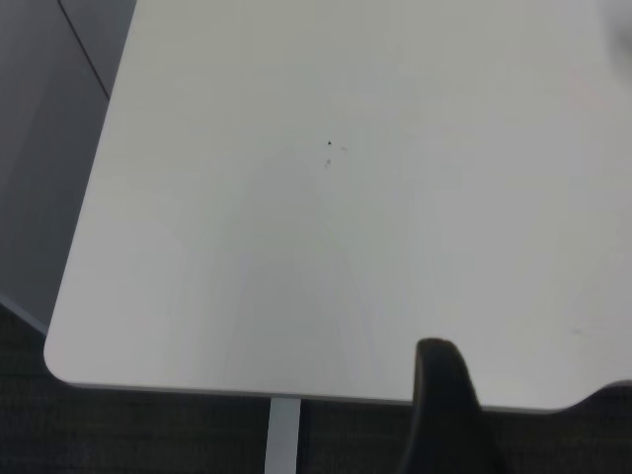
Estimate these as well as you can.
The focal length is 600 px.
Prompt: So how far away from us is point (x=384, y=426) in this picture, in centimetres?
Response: 134.0

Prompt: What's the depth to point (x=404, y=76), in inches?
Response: 23.7

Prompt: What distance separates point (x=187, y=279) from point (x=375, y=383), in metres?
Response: 0.180

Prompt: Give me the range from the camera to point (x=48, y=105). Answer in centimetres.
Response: 95.1

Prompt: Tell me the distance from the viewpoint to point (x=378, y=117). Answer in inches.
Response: 22.9

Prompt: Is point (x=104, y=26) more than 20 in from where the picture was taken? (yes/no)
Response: yes

